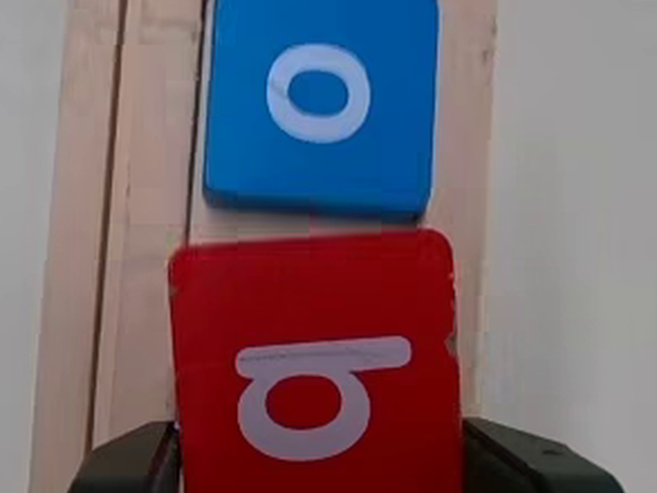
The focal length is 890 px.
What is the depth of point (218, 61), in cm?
11.6
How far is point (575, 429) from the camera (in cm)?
13.7
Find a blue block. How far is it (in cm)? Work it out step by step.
Location: (324, 66)
Endpoints: (212, 88), (433, 102)
Apparent size = √((433 − 212)² + (102 − 88)²) = 221 px
True size ≈ 2.9 cm
Distance = focal length × true size / apparent size = 890 × 2.9 / 221 = 11.7 cm
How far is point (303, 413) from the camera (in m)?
0.097
